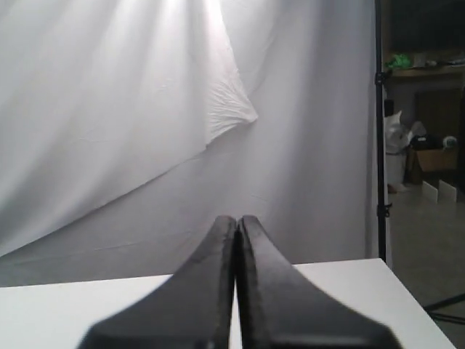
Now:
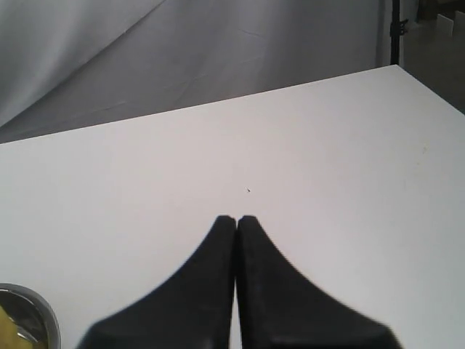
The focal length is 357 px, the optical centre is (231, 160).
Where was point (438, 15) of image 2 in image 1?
[423, 182]
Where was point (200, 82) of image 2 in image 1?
[203, 233]
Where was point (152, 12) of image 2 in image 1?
[171, 171]
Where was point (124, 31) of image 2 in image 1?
[143, 183]
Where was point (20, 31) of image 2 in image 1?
[53, 174]
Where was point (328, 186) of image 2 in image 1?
out of view
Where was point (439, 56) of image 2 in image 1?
[426, 221]
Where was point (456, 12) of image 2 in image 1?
[440, 181]
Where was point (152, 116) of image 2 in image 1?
[158, 279]
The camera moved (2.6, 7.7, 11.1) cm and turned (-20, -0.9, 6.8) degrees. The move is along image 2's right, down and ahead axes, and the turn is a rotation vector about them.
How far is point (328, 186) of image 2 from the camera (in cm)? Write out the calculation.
Same point in image 1: out of view, so can't triangulate
Estimated depth ≈ 43.4 cm
